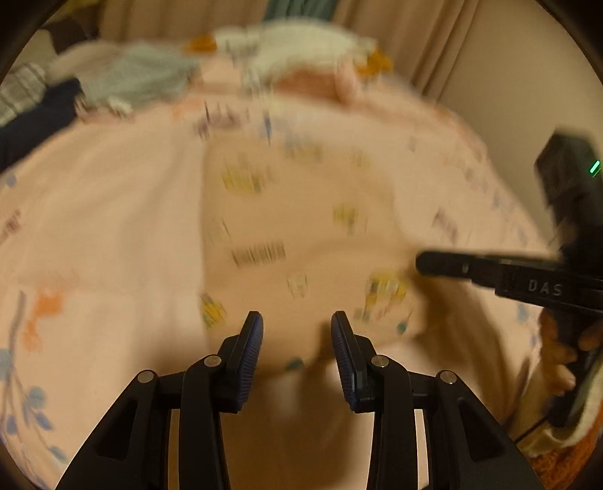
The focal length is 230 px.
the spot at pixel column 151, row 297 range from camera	12 centimeters
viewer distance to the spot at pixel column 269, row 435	9 centimeters
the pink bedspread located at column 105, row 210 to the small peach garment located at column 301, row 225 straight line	17 centimeters
